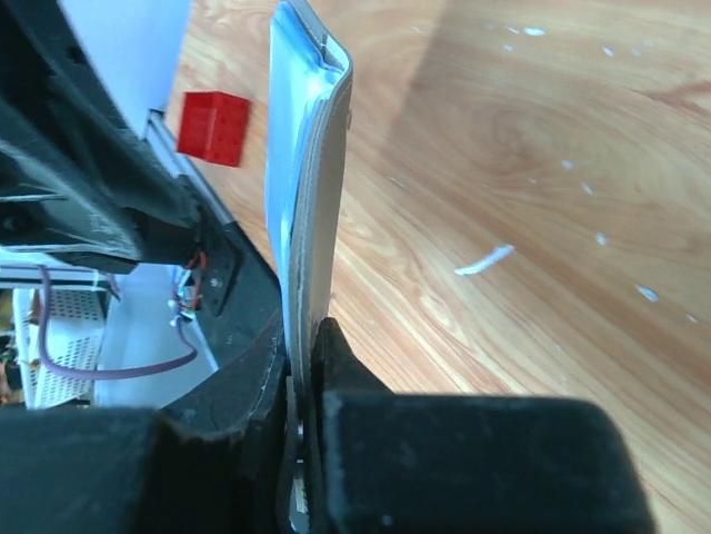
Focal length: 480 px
Which one is closer up, the surface at (241, 150) or the surface at (4, 315)?
the surface at (241, 150)

how about the surface at (607, 75), is it farther than 400 millimeters from the camera
no

How far does the surface at (227, 69) lie from the point of view of this shot? Roughly is fine.
approximately 487 millimeters

